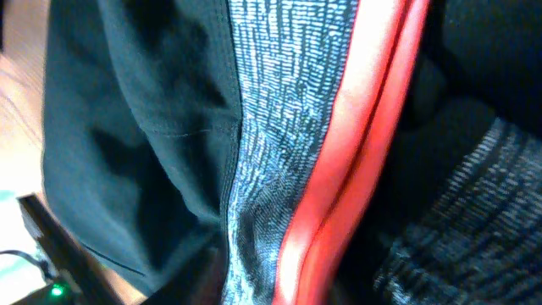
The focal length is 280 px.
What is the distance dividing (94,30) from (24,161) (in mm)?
390

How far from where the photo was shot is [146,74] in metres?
0.101

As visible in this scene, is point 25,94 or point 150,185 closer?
point 150,185

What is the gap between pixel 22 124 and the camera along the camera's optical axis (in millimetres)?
359

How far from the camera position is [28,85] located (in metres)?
0.309

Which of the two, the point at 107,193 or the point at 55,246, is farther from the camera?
the point at 55,246

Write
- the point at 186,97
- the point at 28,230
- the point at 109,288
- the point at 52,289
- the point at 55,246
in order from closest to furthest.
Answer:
the point at 186,97, the point at 109,288, the point at 52,289, the point at 55,246, the point at 28,230

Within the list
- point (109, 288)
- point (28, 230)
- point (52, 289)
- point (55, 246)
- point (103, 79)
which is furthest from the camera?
point (28, 230)

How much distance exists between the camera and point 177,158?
10.7cm

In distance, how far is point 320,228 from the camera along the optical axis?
0.073m

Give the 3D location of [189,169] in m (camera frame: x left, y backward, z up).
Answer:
(0.031, -0.108, -0.007)

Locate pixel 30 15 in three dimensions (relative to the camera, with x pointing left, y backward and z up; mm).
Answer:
(224, -257, 128)

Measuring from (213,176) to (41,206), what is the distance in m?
0.448

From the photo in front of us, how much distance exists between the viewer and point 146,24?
0.094 m

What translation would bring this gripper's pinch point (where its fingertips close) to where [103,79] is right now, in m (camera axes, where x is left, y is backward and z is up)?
(0.076, -0.032, 0.068)

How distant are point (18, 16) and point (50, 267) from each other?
1.026ft

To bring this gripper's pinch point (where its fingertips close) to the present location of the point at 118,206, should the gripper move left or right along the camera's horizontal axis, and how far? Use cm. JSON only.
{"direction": "left", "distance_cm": 7.1}

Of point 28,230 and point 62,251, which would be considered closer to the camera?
point 62,251

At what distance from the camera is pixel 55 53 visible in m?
0.130

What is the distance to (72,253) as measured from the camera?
1.209 ft

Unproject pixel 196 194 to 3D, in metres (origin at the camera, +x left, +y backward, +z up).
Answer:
(0.029, -0.110, -0.017)

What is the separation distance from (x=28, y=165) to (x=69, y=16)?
371mm

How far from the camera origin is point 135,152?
0.437 feet

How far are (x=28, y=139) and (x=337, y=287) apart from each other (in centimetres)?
44.7

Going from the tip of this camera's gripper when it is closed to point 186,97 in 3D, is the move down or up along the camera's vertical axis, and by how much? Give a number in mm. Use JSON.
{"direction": "up", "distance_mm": 55}

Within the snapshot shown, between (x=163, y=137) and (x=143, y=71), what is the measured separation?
2.5 centimetres

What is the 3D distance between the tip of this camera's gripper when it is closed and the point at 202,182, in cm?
3.8
